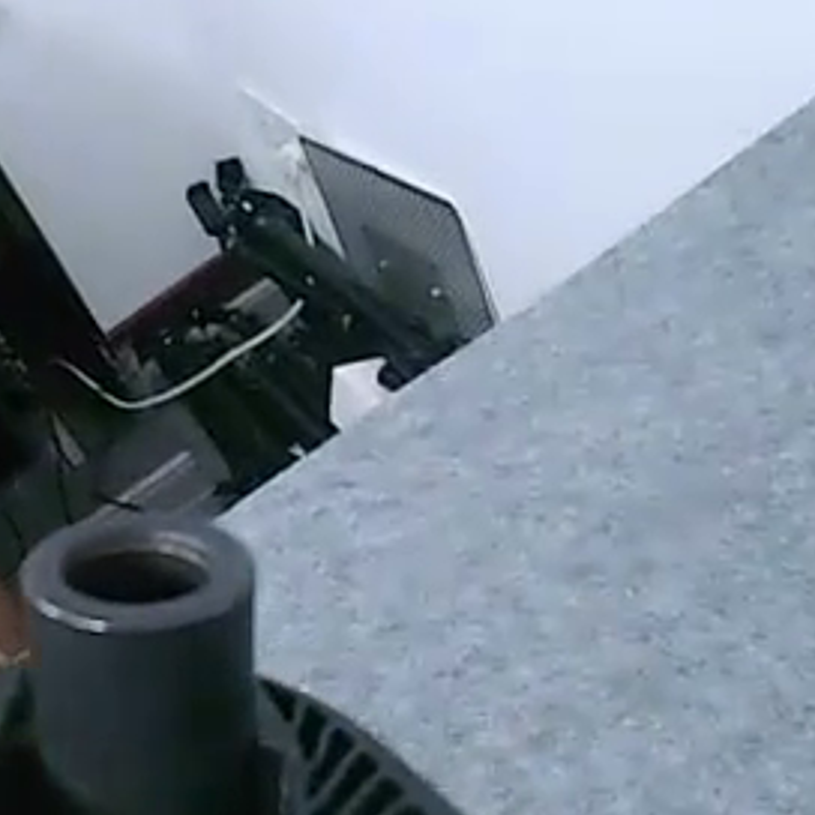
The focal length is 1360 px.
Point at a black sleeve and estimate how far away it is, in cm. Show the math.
Pixel: (139, 729)
Edge pixels: (37, 738), (256, 738)
Span in the image = 256 - 37 = 219 px
Actual span ≈ 1.9 cm
Distance = focal length × actual span / span in the image = 1360 × 1.9 / 219 = 11.8 cm
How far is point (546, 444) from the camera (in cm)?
47.4
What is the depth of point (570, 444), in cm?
46.9
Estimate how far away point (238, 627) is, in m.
0.116
